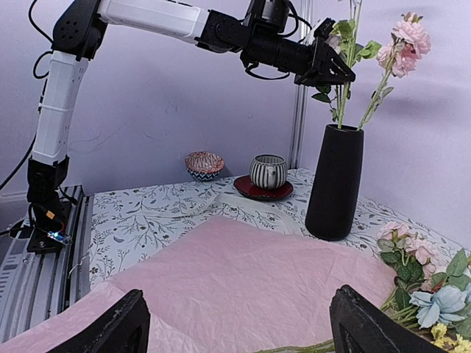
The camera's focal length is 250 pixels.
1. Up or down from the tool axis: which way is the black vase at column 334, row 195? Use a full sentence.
To aim directly at the black vase at column 334, row 195, the end effector must shift, in its own frame, down.
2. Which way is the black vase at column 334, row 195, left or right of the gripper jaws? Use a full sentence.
To center on the black vase at column 334, row 195, the arm must translate right.
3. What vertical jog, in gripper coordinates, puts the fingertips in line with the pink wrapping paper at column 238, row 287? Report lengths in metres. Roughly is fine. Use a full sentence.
The up/down move of the end effector in its own frame that lines it up with the pink wrapping paper at column 238, row 287 is 0.20 metres down.
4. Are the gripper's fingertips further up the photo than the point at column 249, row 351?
Yes.
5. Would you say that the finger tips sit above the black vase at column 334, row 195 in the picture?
No.
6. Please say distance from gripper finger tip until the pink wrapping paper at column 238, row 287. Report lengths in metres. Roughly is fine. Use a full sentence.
The Euclidean distance from the gripper fingertips to the pink wrapping paper at column 238, row 287 is 0.26 metres.
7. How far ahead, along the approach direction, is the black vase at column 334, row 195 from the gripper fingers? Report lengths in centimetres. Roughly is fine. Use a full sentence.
Only counting the approach direction, the black vase at column 334, row 195 is forward of the fingertip plane by 30 centimetres.
